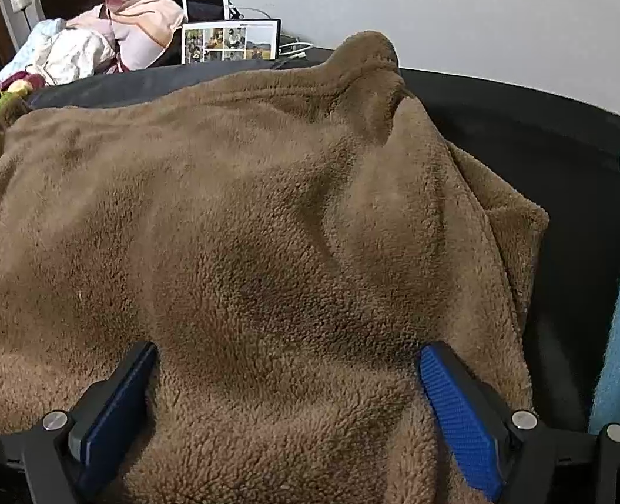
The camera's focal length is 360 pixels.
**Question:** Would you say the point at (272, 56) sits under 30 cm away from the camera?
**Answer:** No.

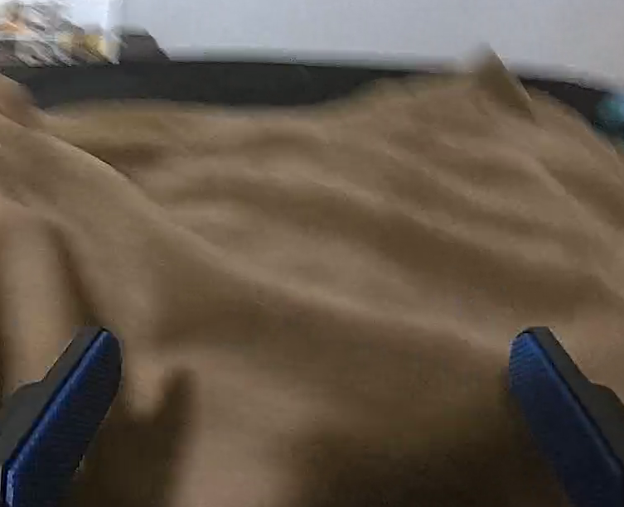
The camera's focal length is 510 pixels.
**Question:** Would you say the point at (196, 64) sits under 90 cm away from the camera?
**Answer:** Yes.

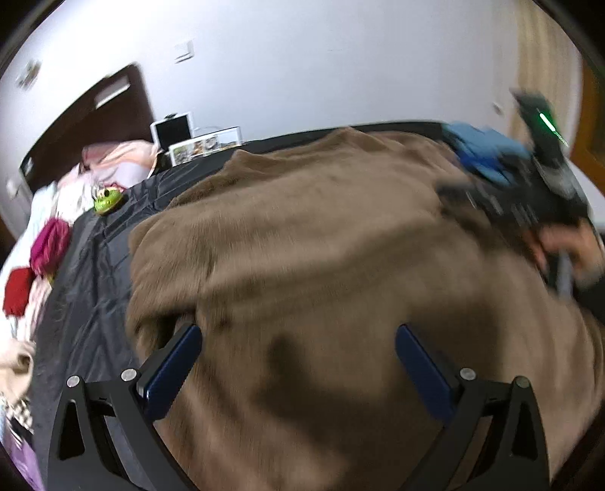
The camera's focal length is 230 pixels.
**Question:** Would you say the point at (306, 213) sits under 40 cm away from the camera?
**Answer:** Yes.

